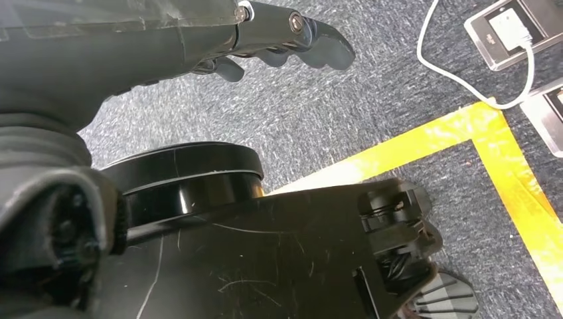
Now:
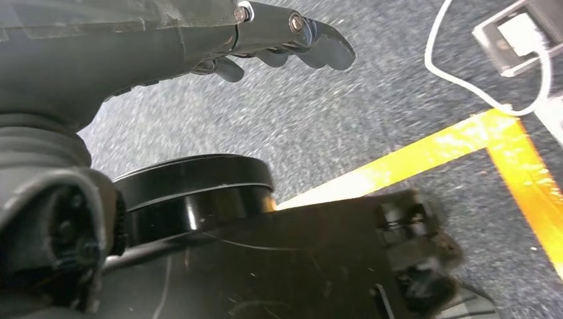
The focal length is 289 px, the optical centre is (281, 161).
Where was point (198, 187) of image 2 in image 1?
[189, 173]
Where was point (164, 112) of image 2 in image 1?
[155, 99]
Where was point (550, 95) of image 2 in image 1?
[533, 90]
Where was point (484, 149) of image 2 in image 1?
[469, 141]
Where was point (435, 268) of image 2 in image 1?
[414, 253]
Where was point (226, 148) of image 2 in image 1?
[218, 136]
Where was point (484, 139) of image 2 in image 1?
[470, 131]
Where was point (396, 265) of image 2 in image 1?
[377, 249]
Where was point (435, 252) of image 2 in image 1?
[415, 237]
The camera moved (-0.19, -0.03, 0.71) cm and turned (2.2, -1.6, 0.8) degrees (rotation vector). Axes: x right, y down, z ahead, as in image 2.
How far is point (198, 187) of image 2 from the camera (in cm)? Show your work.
In image 1: (189, 173)
Lens distortion: small
Corrected for the turn = (189, 173) rotated by (-2.2, 1.6, -0.8) degrees = (198, 185)
Disparity in y = 185 - 187 = -2 px, too small to triangulate
Depth: about 14.0 cm
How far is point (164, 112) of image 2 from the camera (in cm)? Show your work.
In image 1: (155, 99)
Lens distortion: small
Corrected for the turn = (155, 99) rotated by (-2.2, 1.6, -0.8) degrees = (165, 113)
Disparity in x = 165 - 164 = 1 px, too small to triangulate
Depth: about 114.0 cm
